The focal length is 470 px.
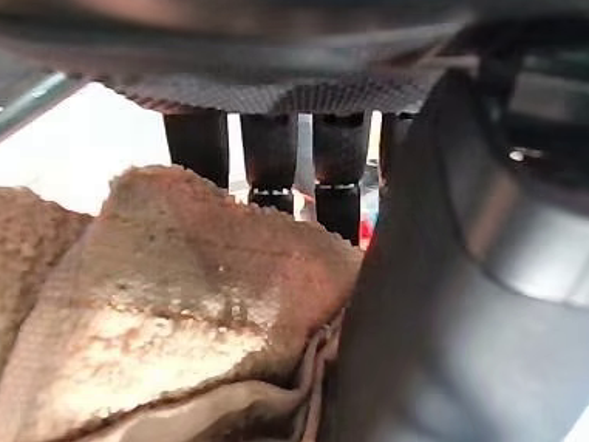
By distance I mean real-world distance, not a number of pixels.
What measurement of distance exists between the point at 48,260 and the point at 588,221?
3.19 inches

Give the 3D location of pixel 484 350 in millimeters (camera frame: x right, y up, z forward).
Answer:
(26, -17, 63)

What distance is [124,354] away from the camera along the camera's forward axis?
0.256 feet

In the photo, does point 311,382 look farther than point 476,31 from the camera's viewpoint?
Yes

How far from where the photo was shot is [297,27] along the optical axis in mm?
57

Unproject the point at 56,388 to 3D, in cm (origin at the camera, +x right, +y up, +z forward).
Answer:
(-3.9, -2.8, 7.6)

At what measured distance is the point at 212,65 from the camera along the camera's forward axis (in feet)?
0.206

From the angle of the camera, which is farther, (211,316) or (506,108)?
(211,316)

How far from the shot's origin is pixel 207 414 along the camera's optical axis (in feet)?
0.274

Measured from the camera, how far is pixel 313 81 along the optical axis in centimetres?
6.9

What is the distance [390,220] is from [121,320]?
0.047 m

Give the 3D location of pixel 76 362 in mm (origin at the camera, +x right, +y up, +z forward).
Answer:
(-36, -23, 76)

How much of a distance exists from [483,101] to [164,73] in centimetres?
4.2

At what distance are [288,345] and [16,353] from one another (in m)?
0.047

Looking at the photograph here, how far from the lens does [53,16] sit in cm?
5.7

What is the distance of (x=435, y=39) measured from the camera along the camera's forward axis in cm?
5.7

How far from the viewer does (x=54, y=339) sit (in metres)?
0.076

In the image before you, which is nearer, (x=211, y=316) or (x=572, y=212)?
(x=572, y=212)

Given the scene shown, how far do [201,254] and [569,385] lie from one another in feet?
0.202

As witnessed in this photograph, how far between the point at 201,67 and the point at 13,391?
2.37 inches

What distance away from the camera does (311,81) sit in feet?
0.227
